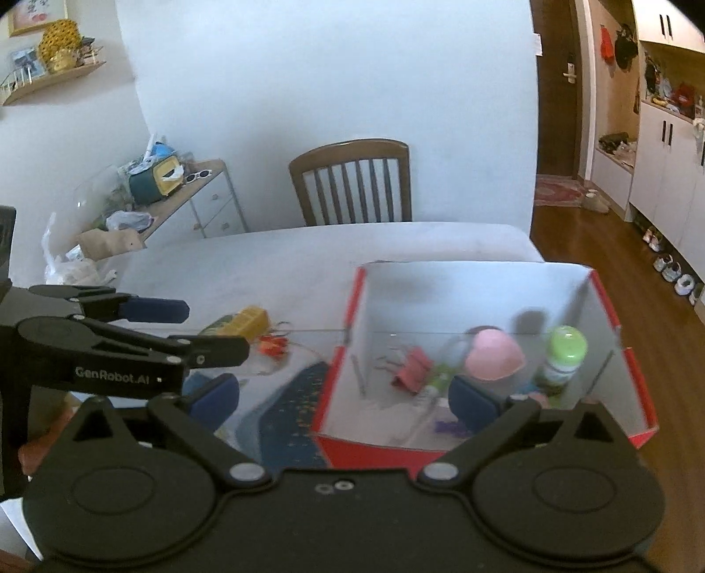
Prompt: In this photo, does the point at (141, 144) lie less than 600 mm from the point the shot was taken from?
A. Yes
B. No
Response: B.

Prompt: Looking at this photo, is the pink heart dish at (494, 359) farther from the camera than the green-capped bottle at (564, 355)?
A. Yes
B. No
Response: A.

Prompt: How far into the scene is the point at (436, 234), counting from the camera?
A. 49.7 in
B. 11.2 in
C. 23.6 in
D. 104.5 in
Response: C.

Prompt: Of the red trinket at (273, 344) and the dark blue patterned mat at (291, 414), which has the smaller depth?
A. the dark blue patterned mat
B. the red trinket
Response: A.

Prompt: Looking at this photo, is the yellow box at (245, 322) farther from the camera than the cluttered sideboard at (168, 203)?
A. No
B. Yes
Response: A.

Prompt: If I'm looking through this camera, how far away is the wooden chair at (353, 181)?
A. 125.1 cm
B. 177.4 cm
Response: A.

